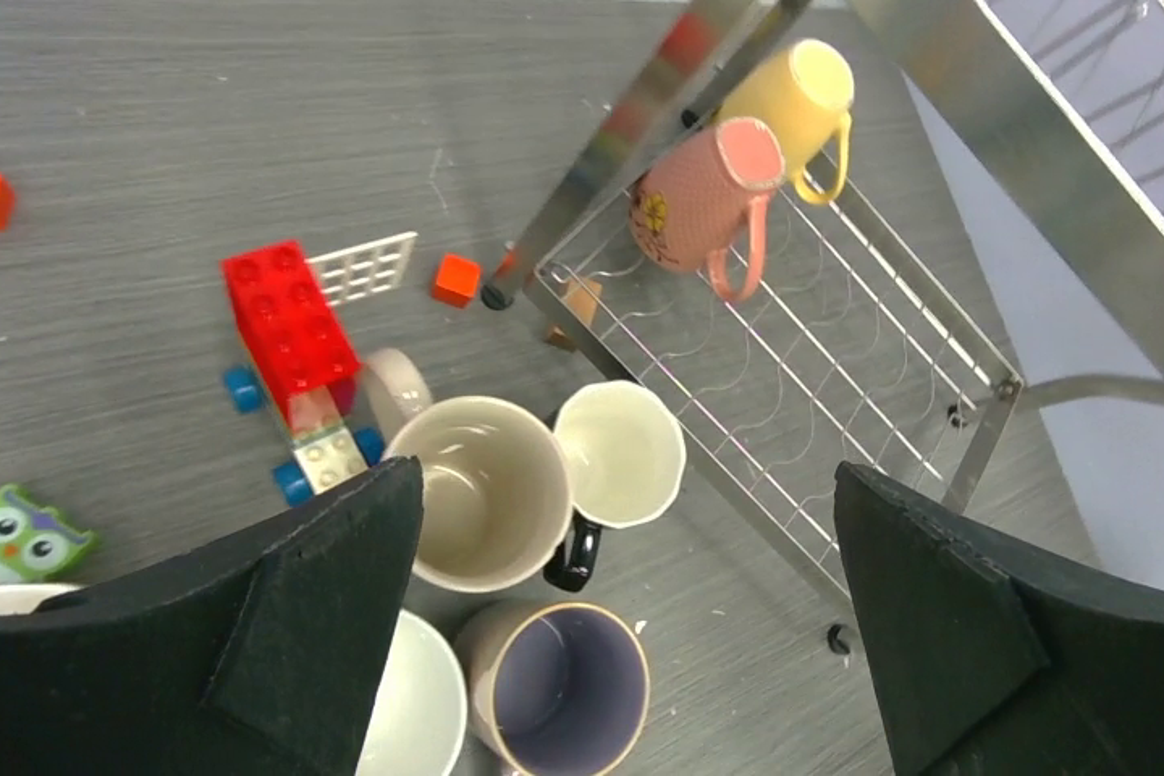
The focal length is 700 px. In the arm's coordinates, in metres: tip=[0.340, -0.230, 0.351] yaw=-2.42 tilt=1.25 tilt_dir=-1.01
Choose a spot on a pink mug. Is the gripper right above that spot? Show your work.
Pink mug: at (702, 194)
Spot straight below the gripper: (404, 583)
Gap right in the picture ≈ 0.140 m
Gap up in the picture ≈ 0.236 m
Picture right, in the arm's axes = (cos(yaw), sin(yaw)) = (cos(-2.42), sin(-2.42)) = (-0.751, -0.661)
Picture up, in the arm's axes = (-sin(yaw), cos(yaw)) = (0.661, -0.751)
Move = gap right × picture right + gap up × picture up = 0.140 × (-0.751, -0.661) + 0.236 × (0.661, -0.751) = (0.051, -0.270) m
New position = tip + move = (0.340, -0.230) + (0.051, -0.270) = (0.391, -0.500) m
Distance to move = √(0.051² + (-0.270)²) = 0.275 m
Lined up (within 0.02 m)? 0.275 ≥ 0.02, so no
